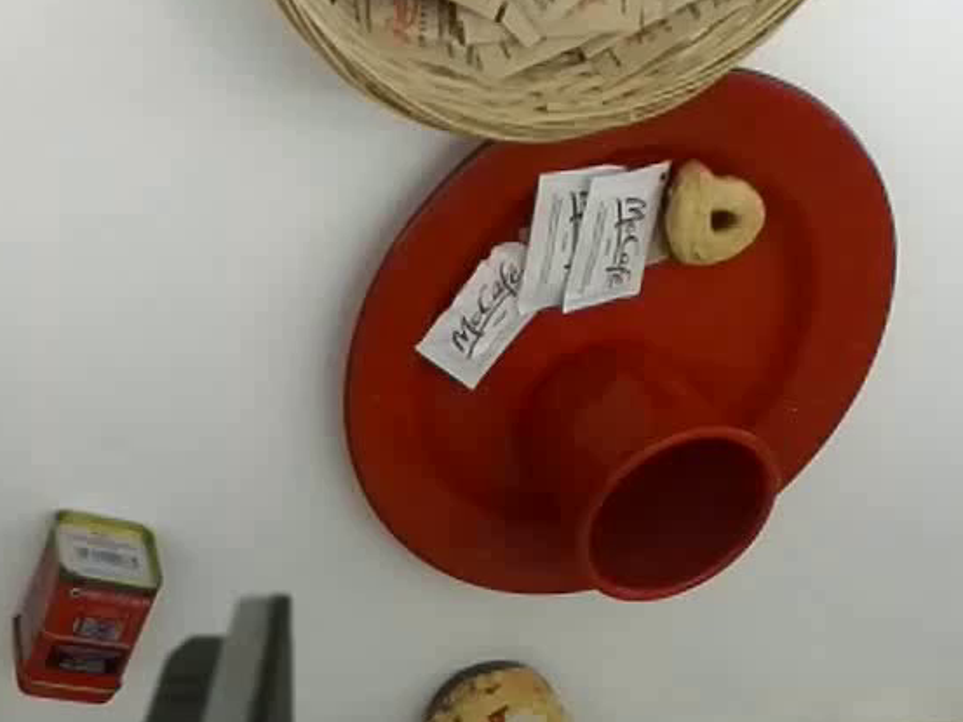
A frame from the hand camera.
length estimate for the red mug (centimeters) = 11.8
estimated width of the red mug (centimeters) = 8.0
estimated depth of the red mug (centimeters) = 58.4
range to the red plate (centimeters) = 55.5
